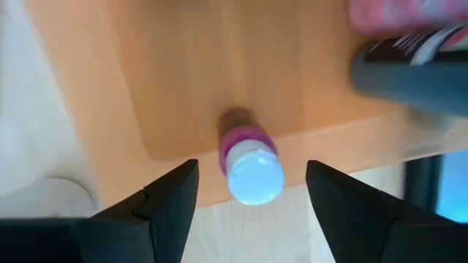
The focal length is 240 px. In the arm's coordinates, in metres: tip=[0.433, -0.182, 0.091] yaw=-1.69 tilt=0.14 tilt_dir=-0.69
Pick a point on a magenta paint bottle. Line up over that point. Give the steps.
Magenta paint bottle: at (251, 167)
Going straight down, the gripper lands at: (255, 170)
Offset right in the image: about -0.002 m
Offset up in the image: about 0.001 m
Image right, in the arm's axes = (cos(yaw), sin(yaw)) = (cos(-1.69), sin(-1.69)) = (-0.119, -0.993)
Image up, in the arm's axes = (-sin(yaw), cos(yaw)) = (0.993, -0.119)
Move = offset right * image right + offset up * image up = -0.002 * (-0.119, -0.993) + 0.001 * (0.993, -0.119) = (0.001, 0.002) m
New position = tip + move = (0.433, -0.182) + (0.001, 0.002) = (0.434, -0.180) m
Distance to move = sqrt(0.001^2 + 0.002^2) = 0.002 m
Lined up before the move (within 0.02 m)? 0.002 < 0.02, so yes
